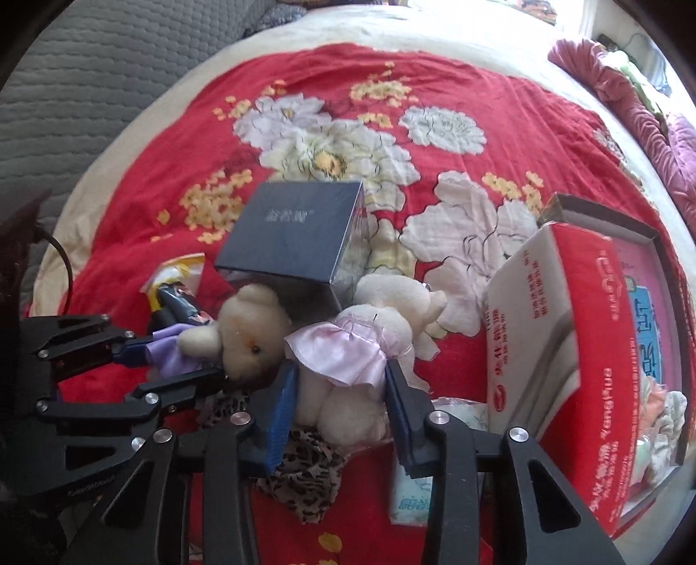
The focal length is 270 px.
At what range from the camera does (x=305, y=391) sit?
0.11m

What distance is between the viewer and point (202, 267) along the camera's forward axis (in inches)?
7.96

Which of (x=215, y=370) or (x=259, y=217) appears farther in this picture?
(x=259, y=217)

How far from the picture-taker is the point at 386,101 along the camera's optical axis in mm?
288

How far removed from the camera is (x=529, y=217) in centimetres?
20.0

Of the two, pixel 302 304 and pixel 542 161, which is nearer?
pixel 302 304

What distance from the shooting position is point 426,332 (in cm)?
17.0

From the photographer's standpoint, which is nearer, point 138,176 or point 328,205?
point 328,205

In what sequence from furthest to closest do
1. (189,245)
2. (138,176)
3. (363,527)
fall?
(138,176)
(189,245)
(363,527)

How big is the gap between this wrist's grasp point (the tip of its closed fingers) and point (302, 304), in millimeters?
46

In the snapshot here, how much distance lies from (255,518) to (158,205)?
1.059 ft

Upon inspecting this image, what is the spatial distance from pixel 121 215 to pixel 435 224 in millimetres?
365

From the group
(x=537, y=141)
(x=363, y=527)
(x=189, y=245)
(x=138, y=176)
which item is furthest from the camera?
(x=138, y=176)

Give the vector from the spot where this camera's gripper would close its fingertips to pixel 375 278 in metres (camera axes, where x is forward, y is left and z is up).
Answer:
(0.029, -0.018, 0.048)

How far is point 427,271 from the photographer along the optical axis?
0.613 ft

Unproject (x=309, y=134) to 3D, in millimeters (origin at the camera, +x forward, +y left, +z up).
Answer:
(274, 40, 193)

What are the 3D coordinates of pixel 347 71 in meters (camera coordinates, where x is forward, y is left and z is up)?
(0.319, -0.008, 0.365)

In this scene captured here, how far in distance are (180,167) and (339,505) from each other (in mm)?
386

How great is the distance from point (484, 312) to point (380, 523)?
15.7 cm

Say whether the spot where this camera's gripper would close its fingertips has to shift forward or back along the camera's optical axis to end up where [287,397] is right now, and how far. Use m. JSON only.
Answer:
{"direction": "back", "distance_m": 0.031}

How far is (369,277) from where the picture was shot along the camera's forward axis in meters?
0.16

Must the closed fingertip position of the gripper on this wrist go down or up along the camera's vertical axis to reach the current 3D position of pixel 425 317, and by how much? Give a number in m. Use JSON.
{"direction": "up", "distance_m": 0.026}

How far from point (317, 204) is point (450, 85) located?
37.5 centimetres

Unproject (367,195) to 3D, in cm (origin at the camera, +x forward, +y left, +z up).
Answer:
(22.3, -2.1, 9.0)

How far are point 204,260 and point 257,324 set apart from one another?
0.11 meters

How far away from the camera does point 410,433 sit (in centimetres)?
7.3

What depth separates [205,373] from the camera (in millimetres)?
127
